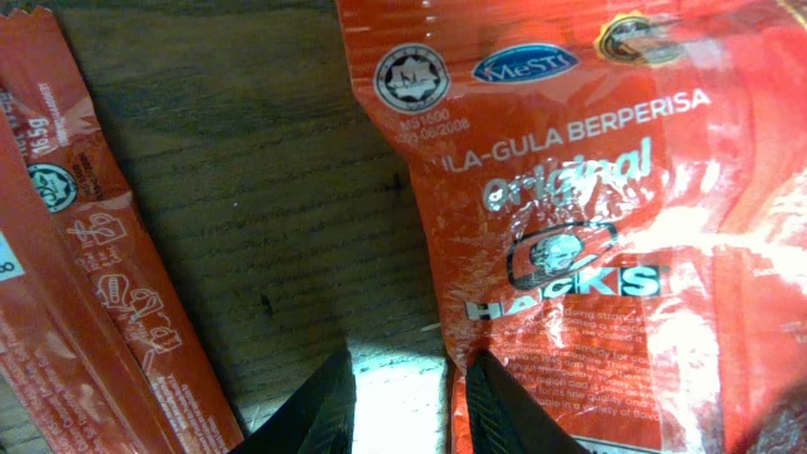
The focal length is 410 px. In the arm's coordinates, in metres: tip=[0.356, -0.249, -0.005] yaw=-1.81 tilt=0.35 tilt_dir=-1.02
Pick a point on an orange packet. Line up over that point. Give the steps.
Orange packet: at (73, 170)
Where the gripper would land: (399, 364)
Offset right in the picture ~ -0.058 m
Offset up in the picture ~ 0.048 m
Picture right, in the arm's axes = (cos(yaw), sin(yaw)) = (cos(-1.81), sin(-1.81)) = (-0.237, -0.972)
Picture up, in the arm's axes = (-sin(yaw), cos(yaw)) = (0.972, -0.237)
Move = offset right * picture right + offset up * picture up = -0.058 * (-0.237, -0.972) + 0.048 * (0.972, -0.237) = (0.060, 0.045) m
Target = tip + move = (0.356, -0.249) + (0.060, 0.045) = (0.416, -0.204) m
Length of the move = sqrt(0.060**2 + 0.045**2) = 0.075 m
Lined up before moving (within 0.02 m)? 0.075 >= 0.02, so no
